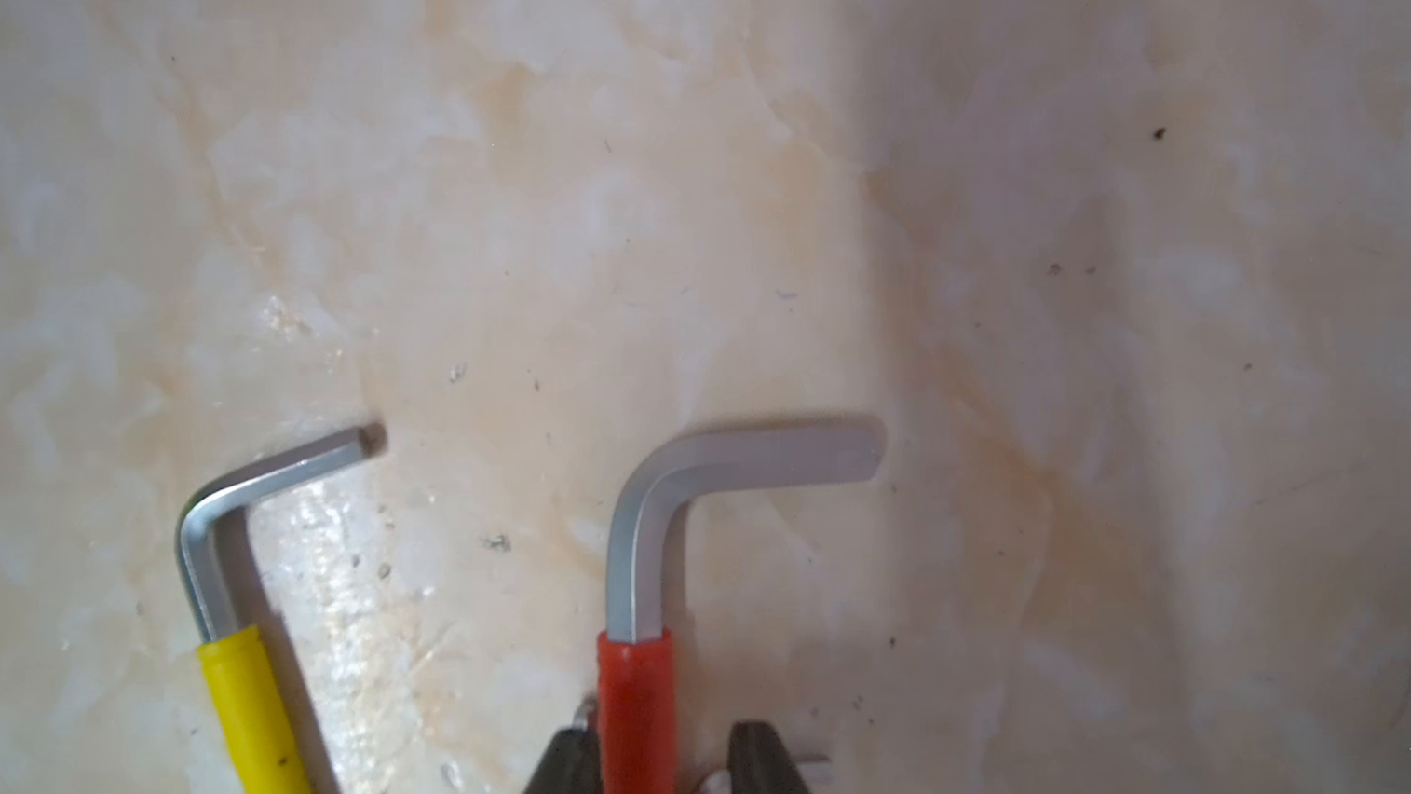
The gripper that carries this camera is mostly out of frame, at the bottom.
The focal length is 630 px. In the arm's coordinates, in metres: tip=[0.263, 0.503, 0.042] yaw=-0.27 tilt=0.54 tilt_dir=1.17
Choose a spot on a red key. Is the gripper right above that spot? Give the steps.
Red key: at (634, 682)
Spot straight below the gripper: (652, 742)
Offset right in the picture ~ -0.004 m
Offset up in the picture ~ 0.010 m
Picture right, in the arm's axes = (cos(yaw), sin(yaw)) = (cos(-0.27), sin(-0.27)) = (0.964, -0.267)
Picture up, in the arm's axes = (-sin(yaw), cos(yaw)) = (0.267, 0.964)
Move = offset right * picture right + offset up * picture up = -0.004 * (0.964, -0.267) + 0.010 * (0.267, 0.964) = (-0.001, 0.011) m
Target = tip + move = (0.263, 0.503) + (-0.001, 0.011) = (0.262, 0.514) m
Distance to move = sqrt((-0.001)**2 + 0.011**2) = 0.011 m
Lined up (within 0.02 m)? 0.011 < 0.02, so yes
